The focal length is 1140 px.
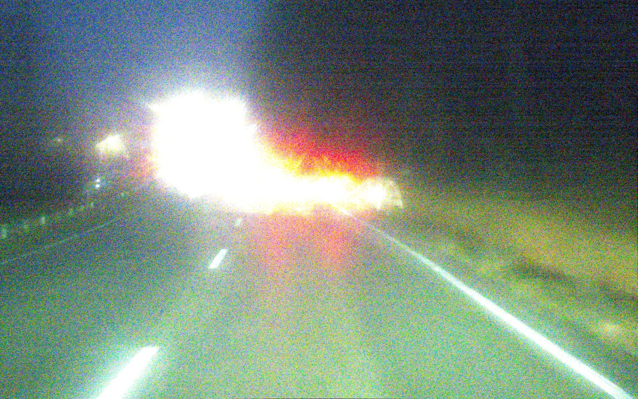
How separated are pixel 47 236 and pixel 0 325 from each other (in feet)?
40.7

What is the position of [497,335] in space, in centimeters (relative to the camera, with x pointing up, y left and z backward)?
(-131, -170, -1068)

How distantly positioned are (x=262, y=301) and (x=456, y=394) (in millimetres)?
5837

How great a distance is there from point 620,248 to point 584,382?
8.46 meters

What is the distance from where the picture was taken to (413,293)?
46.5 ft

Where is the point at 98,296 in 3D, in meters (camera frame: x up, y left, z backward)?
(-1.22, 2.67, -13.88)

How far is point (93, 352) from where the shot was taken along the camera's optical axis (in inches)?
370

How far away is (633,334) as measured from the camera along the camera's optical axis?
31.5 ft

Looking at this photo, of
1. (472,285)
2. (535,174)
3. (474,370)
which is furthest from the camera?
(535,174)

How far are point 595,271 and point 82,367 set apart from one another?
8.91 metres

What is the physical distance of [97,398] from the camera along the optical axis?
7589mm

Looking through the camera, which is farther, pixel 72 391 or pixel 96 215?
pixel 96 215

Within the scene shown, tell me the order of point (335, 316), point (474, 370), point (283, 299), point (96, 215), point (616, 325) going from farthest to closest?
point (96, 215) → point (283, 299) → point (335, 316) → point (616, 325) → point (474, 370)

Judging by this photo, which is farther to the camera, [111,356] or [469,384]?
[111,356]

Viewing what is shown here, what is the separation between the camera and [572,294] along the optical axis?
499 inches

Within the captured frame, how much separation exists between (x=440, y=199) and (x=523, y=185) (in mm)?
2684

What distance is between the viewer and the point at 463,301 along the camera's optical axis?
13.6 m

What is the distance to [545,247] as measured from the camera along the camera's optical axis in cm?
1949

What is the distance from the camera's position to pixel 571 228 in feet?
65.2

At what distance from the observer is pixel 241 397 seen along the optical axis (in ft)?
25.3

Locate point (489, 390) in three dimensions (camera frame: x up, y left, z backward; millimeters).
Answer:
(-1357, -1211, -7970)

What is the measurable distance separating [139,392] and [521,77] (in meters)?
34.3

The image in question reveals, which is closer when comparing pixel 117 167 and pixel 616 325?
pixel 616 325
